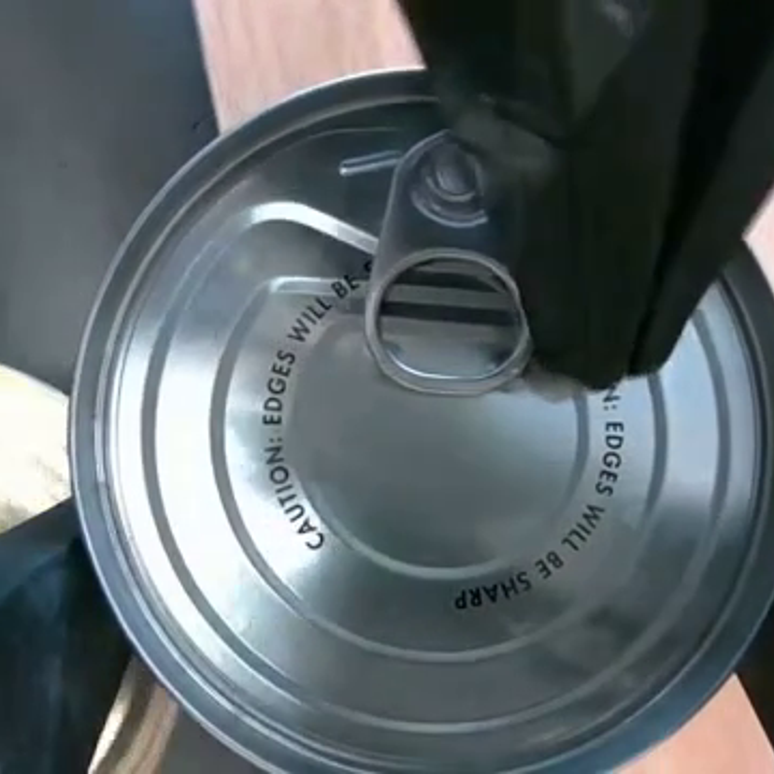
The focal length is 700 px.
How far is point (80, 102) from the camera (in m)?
0.150
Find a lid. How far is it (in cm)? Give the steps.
Position in the image: (441, 583)
Opposite edges: (103, 288), (745, 642)
Span in the image = sqrt((745 - 103)^2 + (642 - 288)^2) = 733 px
True span ≈ 8.0 cm
Distance = focal length * true span / span in the image = 700 * 8.0 / 733 = 7.6 cm
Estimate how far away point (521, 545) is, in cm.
7.8
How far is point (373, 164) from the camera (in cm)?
8.2
